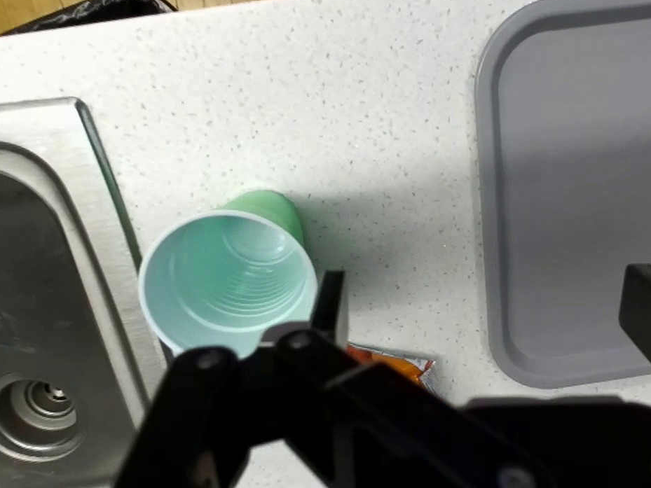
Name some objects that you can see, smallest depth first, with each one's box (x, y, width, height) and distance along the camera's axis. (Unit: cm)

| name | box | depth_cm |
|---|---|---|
| green plastic cup | [139, 190, 178, 168] | 36.4 |
| orange snack packet | [346, 343, 88, 48] | 40.5 |

